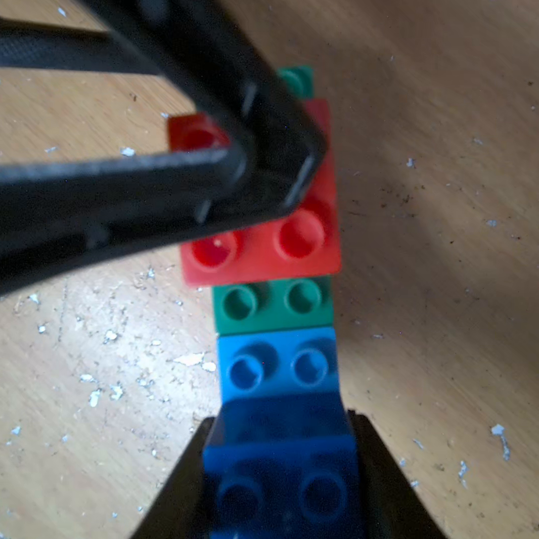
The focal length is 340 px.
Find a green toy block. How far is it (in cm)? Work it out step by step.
Pixel: (287, 304)
Opposite edges: (213, 311), (331, 300)
Size in the image = sqrt((331 - 213)^2 + (311 - 300)^2) = 119 px
Actual size ≈ 3.0 cm
Depth = focal length * actual size / size in the image = 340 * 3.0 / 119 = 8.6 cm
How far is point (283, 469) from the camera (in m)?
0.07
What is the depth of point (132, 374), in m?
0.17
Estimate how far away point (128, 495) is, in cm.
16.9
